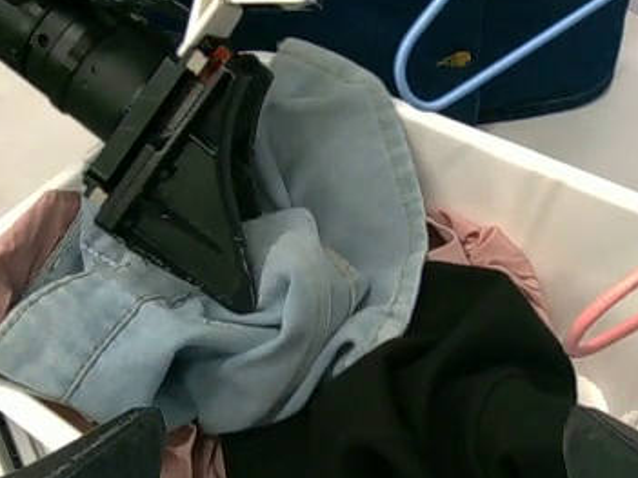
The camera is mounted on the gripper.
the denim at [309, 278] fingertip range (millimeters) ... 196
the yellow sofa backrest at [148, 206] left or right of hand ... not found
